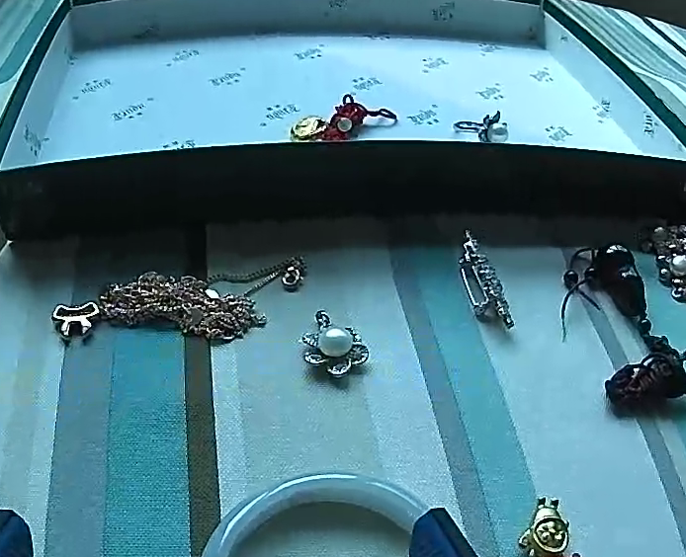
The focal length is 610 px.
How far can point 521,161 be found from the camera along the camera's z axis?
0.239 m

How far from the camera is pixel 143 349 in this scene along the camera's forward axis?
190mm

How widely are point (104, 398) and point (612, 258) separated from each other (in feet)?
0.650

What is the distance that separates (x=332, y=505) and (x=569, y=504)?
0.241 feet

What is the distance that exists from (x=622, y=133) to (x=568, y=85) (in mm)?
56

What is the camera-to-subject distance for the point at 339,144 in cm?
21.8

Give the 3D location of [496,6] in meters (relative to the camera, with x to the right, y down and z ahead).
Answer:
(0.117, -0.196, 0.400)

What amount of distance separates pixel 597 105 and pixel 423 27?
130mm

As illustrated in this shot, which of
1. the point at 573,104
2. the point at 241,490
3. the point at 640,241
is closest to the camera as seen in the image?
the point at 241,490

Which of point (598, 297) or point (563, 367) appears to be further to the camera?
point (598, 297)

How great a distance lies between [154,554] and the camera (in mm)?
142

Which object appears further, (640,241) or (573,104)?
(573,104)

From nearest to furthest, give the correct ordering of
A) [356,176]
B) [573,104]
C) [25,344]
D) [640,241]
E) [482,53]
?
[25,344], [356,176], [640,241], [573,104], [482,53]

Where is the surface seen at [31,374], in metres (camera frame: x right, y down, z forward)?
(-0.101, 0.030, 0.177)

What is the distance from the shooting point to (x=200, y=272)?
216 mm

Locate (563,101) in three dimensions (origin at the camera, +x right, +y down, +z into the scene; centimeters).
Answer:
(14.0, -11.2, 35.2)

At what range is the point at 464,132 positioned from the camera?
305 millimetres

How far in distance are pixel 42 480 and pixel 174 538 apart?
4.4 centimetres

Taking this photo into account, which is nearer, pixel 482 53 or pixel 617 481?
pixel 617 481

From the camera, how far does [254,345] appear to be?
0.643 feet

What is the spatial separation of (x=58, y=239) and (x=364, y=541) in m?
0.163

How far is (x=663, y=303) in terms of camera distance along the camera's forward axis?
0.236 metres

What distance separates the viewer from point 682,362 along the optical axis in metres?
0.197
